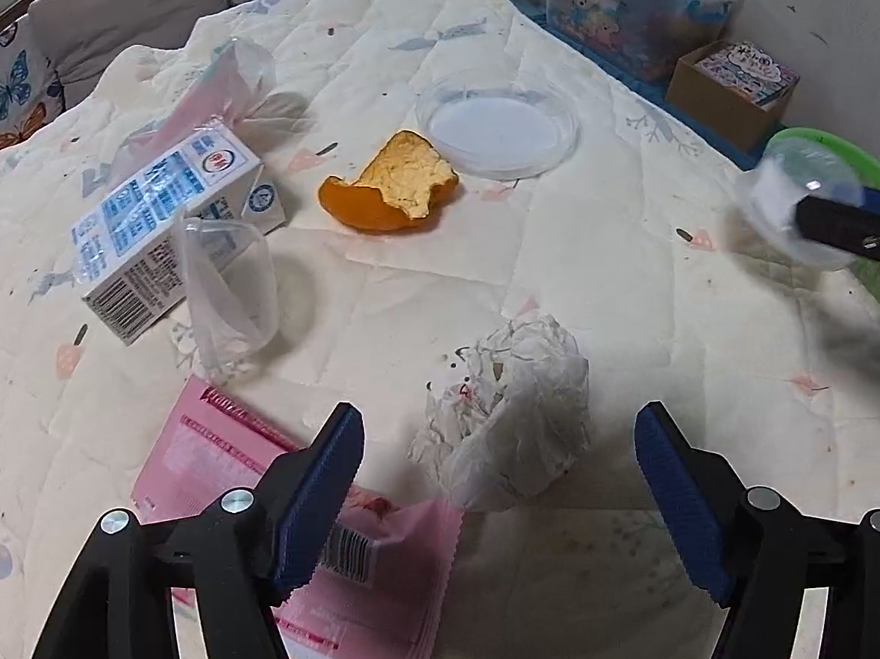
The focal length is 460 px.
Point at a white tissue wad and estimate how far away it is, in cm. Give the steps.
Pixel: (507, 431)
Edge pixels: (437, 482), (579, 352)
Size in the image = √((579 − 437)² + (482 − 352)²) = 193 px
Real size ≈ 5.5 cm
Distance from the camera = focal length × real size ÷ size in the image = 460 × 5.5 ÷ 193 = 13.1 cm
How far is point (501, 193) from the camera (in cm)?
23.3
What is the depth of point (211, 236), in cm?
14.6
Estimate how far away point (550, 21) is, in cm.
101.3
